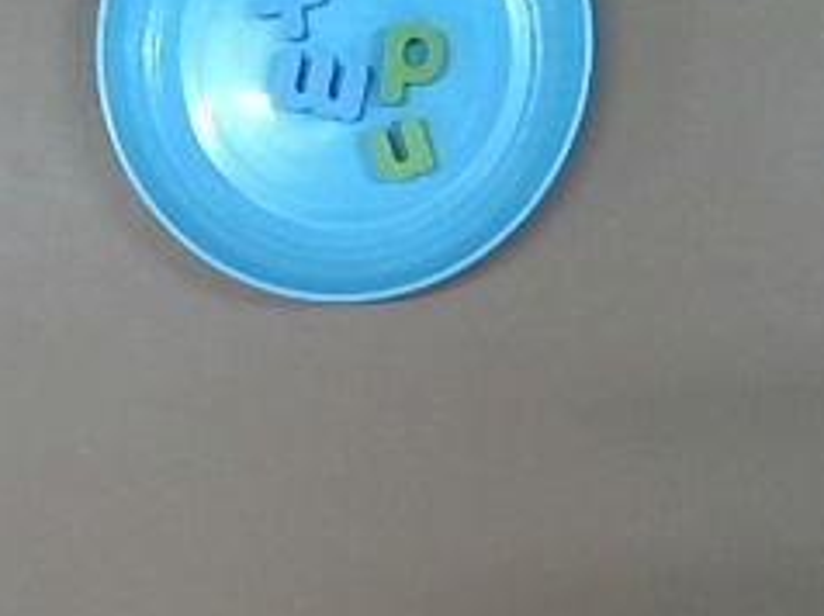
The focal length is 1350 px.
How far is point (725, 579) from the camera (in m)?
0.589
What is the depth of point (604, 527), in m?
0.589
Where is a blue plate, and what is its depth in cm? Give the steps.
Position in the image: (202, 136)
Opposite edges: (95, 46), (593, 46)
Apparent span = 593 - 95 = 498 px
True span: about 20.0 cm
Depth = focal length * true span / apparent span = 1350 * 20.0 / 498 = 54.2 cm
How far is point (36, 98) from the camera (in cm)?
57.2
